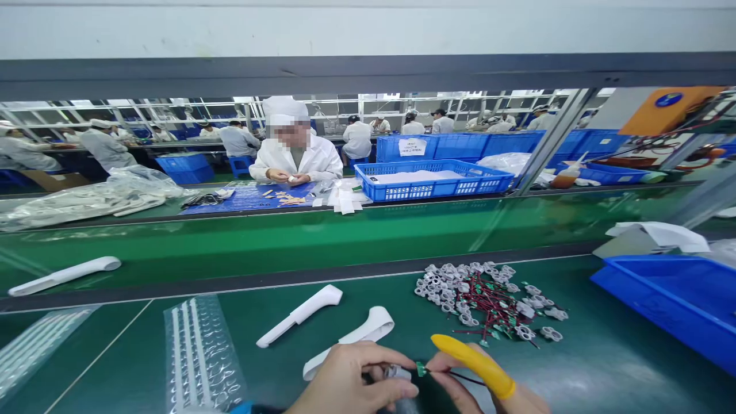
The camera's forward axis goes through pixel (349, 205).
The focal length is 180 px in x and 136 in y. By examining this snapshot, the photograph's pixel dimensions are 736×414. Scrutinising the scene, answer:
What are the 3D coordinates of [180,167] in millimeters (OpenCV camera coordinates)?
(-2585, -763, 2712)

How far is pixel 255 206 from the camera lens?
2.280 ft

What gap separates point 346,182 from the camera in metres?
0.843

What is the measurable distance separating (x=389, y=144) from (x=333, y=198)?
129.1 cm

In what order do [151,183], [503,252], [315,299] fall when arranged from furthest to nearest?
[151,183], [503,252], [315,299]

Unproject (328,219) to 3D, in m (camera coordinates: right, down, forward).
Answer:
(-0.075, 0.069, 0.636)

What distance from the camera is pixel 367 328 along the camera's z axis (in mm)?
260

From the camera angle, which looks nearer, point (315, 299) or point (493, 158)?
point (315, 299)

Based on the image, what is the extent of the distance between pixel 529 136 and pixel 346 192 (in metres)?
2.177

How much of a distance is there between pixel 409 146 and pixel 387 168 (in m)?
0.882

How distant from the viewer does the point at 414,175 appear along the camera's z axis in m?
0.939

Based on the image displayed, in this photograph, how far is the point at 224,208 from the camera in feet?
2.272

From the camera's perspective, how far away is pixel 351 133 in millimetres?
2867

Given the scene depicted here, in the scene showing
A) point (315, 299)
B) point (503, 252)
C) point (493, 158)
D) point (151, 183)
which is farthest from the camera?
point (493, 158)

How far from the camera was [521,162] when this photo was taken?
81.6 cm

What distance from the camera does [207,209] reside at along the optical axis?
68.8 cm

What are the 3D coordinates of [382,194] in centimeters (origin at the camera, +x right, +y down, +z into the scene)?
(12.2, -5.3, 66.3)

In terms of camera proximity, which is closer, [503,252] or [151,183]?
[503,252]

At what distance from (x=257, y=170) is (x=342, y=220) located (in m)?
0.655

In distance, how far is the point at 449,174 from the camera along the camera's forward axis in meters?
0.966

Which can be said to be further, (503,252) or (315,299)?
(503,252)

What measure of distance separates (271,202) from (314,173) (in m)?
0.321

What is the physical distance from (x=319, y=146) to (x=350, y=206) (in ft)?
1.778
